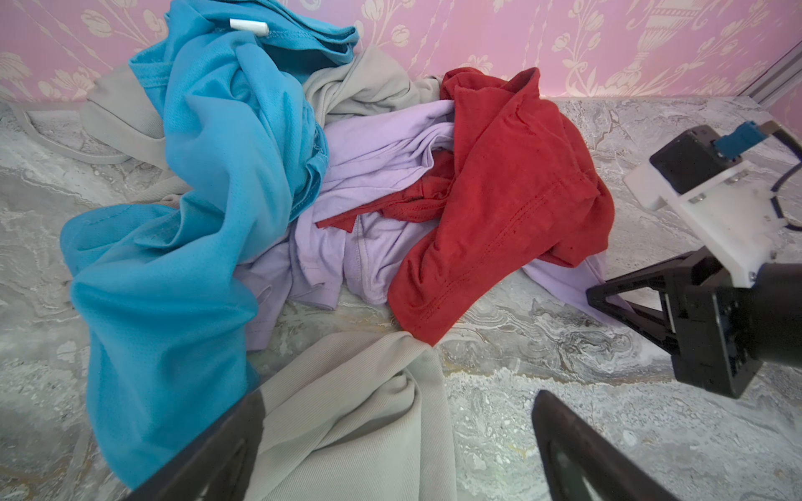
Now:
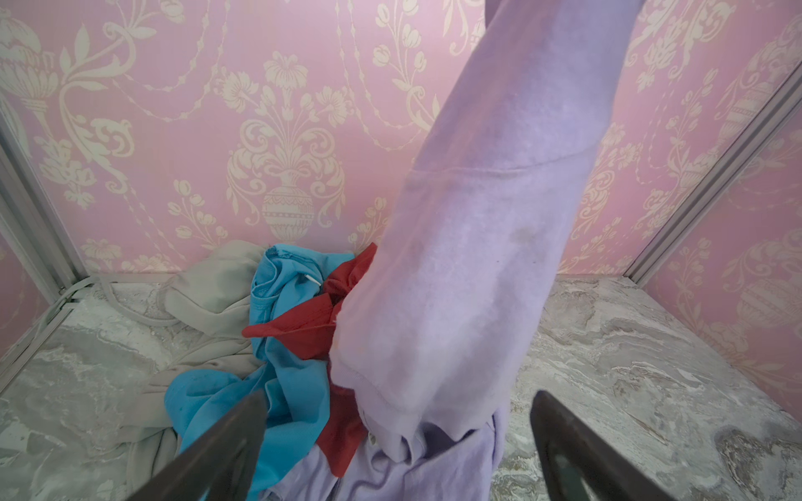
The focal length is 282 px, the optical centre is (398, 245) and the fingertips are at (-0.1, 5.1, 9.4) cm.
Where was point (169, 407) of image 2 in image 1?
[67, 257]
